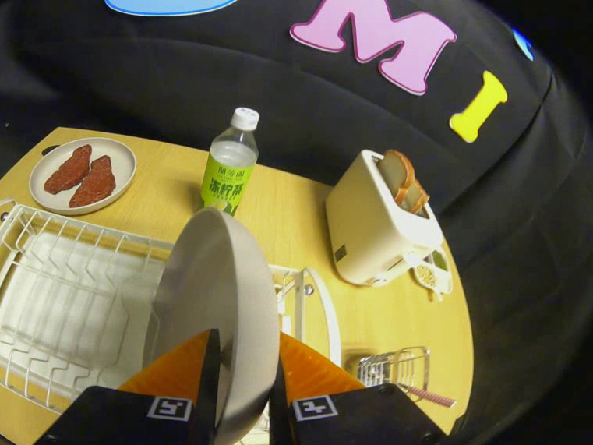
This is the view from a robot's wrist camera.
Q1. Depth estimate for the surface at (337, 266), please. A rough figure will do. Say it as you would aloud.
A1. seventeen inches

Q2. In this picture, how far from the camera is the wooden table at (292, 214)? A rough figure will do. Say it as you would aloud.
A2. nineteen inches

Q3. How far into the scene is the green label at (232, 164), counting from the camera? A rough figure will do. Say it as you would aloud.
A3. eleven inches

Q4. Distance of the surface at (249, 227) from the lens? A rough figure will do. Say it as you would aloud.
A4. seventeen inches

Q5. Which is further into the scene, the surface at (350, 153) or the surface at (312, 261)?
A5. the surface at (350, 153)

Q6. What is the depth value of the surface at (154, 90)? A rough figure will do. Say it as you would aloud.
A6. sixteen inches

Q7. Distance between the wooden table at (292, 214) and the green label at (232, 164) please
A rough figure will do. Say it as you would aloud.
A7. nine inches

